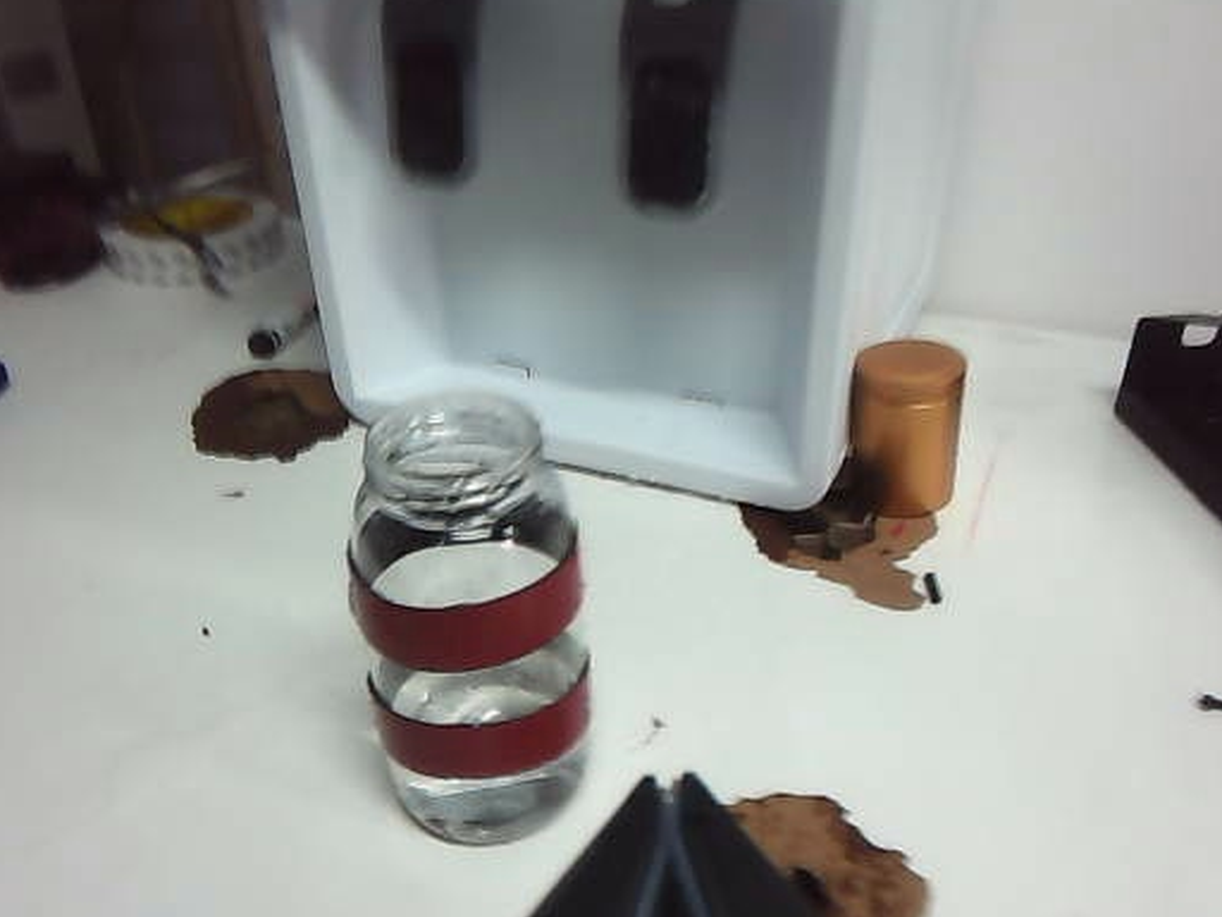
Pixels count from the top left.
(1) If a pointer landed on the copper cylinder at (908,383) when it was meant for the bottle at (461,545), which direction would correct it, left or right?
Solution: Left
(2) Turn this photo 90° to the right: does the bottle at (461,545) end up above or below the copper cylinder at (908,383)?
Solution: Above
